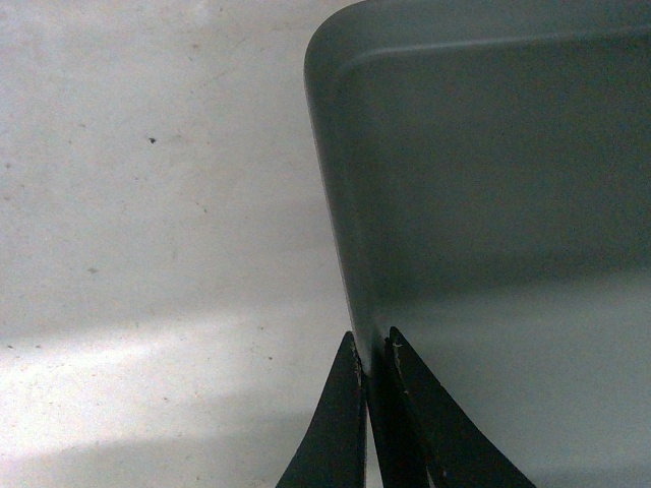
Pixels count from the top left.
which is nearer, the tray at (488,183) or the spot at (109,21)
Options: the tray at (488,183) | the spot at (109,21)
the tray at (488,183)
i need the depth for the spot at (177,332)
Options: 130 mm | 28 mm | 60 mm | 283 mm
130 mm
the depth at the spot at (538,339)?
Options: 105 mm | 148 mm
105 mm
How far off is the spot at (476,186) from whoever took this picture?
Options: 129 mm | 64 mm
129 mm
